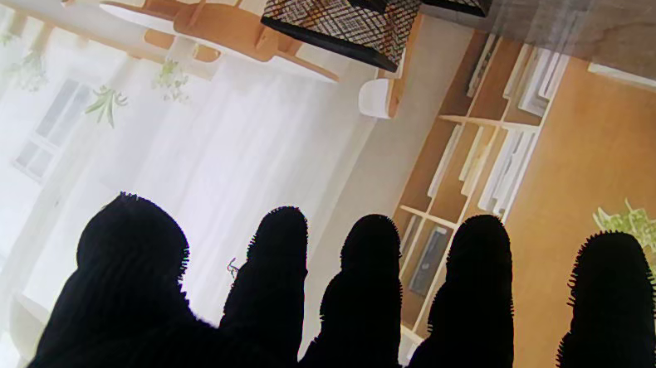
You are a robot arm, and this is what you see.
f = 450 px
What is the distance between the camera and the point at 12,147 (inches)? 27.2 in or so.
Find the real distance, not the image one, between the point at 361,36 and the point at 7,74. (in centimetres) Somewhere around 68.2 cm.
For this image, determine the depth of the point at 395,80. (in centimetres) Around 53.1 cm.
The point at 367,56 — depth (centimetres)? Looks like 32.1 cm.
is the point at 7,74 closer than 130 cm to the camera Yes
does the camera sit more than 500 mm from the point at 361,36 No
